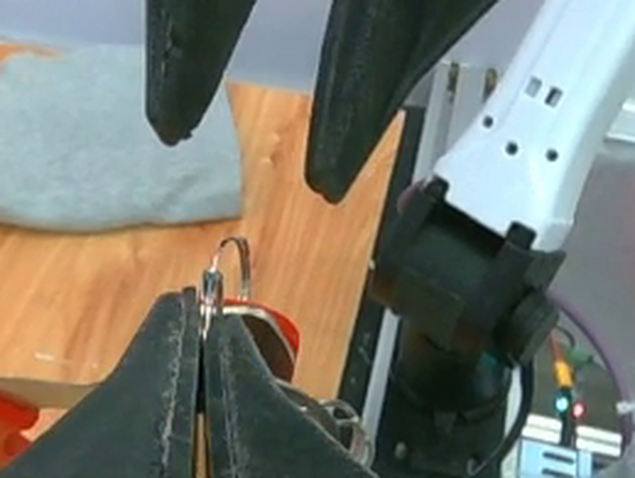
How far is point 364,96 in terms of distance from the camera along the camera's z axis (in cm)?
15.6

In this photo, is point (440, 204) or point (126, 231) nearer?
point (440, 204)

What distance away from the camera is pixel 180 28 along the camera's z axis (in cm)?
16.5

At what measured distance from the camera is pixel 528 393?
0.579 meters

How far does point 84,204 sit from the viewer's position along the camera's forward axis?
64.2 centimetres

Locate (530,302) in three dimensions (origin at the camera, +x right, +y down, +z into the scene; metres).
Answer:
(0.101, 0.030, 0.478)

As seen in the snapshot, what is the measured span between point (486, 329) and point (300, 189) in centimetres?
25.4

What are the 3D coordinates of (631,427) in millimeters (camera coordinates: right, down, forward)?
(179, 109, 579)

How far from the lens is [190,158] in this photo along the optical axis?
675mm

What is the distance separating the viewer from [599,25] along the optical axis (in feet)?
1.449

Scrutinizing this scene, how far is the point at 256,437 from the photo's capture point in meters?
0.093

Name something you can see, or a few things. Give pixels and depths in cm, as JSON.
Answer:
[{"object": "grey cloth", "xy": [109, 136], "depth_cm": 68.7}]

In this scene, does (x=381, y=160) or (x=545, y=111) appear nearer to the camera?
(x=545, y=111)

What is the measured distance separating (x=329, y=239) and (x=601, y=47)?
0.860 ft

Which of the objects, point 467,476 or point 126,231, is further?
point 126,231

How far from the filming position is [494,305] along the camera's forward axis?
0.464 metres

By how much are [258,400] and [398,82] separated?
0.264ft

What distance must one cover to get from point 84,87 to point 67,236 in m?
0.139
